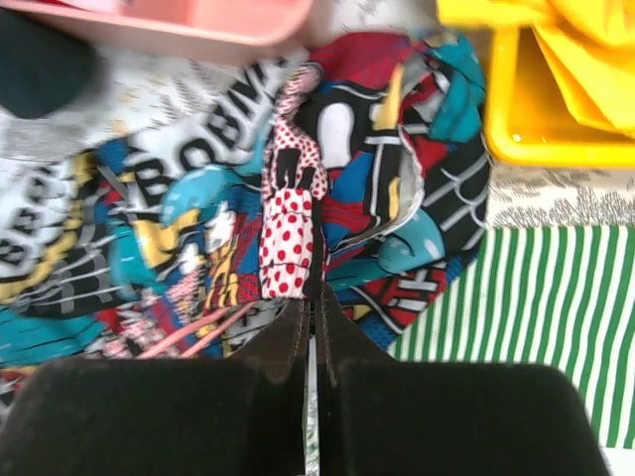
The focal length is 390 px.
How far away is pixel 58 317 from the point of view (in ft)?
0.994

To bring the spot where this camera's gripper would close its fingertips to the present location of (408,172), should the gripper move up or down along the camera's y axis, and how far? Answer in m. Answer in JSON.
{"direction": "up", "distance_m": 0.055}

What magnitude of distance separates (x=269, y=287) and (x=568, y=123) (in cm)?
22.7

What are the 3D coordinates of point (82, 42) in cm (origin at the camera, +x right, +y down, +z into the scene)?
(-18.1, -15.4, 29.6)

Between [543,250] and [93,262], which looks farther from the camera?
[93,262]

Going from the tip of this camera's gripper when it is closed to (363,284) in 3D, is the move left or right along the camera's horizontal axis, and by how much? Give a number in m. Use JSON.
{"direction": "right", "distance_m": 0.031}

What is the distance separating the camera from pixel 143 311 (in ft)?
0.934

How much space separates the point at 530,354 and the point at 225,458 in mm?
284

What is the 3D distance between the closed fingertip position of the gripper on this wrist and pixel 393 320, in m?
0.119

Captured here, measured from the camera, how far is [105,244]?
293mm

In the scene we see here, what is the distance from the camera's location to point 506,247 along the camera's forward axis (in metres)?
0.262

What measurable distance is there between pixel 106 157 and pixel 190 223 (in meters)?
0.091

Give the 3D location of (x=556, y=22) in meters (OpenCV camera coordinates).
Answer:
(0.128, -0.118, 0.207)

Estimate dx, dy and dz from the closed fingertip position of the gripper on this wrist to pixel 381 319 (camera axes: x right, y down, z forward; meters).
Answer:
(0.043, 0.031, 0.106)

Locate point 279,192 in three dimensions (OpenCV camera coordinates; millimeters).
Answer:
(-14, -18, 140)

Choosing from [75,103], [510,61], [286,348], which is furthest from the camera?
[75,103]

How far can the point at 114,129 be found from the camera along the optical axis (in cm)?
32.3

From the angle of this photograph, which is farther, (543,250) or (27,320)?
(27,320)

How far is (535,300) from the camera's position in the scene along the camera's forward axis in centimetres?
26.0

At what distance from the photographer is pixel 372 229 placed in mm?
198

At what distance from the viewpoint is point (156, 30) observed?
8.65 inches

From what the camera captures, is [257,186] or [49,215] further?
[49,215]

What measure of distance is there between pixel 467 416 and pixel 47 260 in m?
0.357

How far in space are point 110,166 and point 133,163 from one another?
0.81 inches

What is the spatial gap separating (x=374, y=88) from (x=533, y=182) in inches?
5.40

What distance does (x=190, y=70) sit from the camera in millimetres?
306

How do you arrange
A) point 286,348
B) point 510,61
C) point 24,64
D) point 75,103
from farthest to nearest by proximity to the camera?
point 75,103, point 24,64, point 510,61, point 286,348
